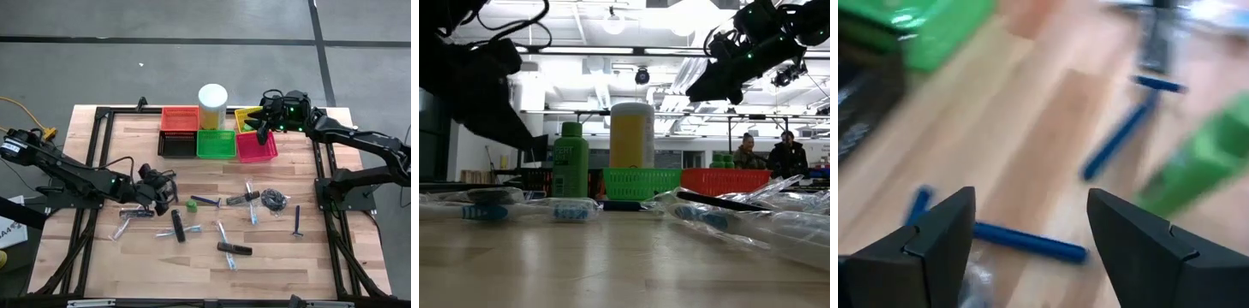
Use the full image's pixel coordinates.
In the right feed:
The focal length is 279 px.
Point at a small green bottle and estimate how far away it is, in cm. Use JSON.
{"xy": [1207, 154], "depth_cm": 11.9}
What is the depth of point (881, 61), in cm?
18.8
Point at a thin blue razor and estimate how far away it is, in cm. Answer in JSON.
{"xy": [1027, 242], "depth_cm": 17.0}
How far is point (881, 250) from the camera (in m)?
0.06
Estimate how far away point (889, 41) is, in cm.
20.8
